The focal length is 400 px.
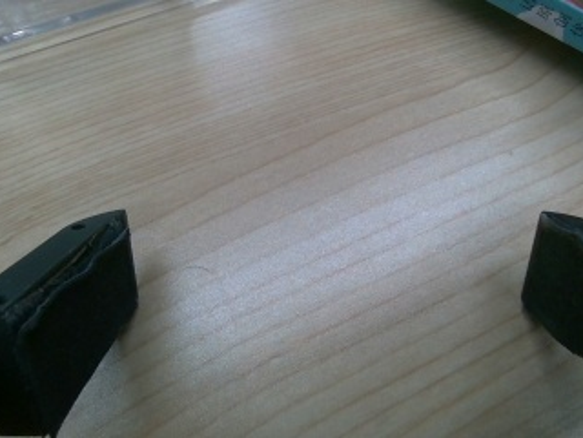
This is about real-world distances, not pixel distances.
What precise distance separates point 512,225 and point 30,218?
129mm

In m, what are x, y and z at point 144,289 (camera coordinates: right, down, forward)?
(-0.036, 0.017, 0.097)

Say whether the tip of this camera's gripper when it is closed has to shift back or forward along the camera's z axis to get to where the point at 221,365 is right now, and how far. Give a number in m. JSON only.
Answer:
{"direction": "back", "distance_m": 0.021}

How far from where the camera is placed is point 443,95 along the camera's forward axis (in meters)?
0.122

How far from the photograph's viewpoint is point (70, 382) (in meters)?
0.065

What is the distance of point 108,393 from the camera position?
8.8 cm

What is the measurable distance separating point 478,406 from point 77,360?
8.2cm

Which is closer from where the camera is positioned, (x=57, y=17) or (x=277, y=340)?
(x=277, y=340)

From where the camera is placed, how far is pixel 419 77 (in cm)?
12.5

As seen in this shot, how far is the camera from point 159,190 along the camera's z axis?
10.9 cm

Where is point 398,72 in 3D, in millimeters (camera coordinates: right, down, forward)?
(34, -47, 126)

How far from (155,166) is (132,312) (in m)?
0.042

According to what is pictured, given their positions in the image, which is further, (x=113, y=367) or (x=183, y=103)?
(x=183, y=103)

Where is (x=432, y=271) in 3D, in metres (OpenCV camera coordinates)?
(0.035, 0.013, 0.099)

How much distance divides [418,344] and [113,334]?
66 millimetres

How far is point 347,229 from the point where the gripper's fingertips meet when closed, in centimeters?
1.0

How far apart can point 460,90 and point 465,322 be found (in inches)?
2.81

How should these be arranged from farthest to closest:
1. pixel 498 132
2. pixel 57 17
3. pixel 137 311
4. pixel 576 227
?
pixel 57 17
pixel 498 132
pixel 137 311
pixel 576 227

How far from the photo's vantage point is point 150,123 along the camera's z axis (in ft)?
0.388

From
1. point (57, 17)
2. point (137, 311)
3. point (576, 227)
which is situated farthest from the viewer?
point (57, 17)

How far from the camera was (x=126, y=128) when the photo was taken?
0.385 feet

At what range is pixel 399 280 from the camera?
98 millimetres

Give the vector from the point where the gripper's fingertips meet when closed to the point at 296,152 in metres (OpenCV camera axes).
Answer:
(-0.008, -0.021, 0.002)

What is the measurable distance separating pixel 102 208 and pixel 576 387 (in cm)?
12.3

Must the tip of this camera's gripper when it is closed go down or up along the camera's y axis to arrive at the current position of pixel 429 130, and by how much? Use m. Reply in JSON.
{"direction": "up", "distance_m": 0.028}

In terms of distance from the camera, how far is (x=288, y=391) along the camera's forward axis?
0.289ft

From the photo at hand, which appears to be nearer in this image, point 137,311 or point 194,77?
point 137,311
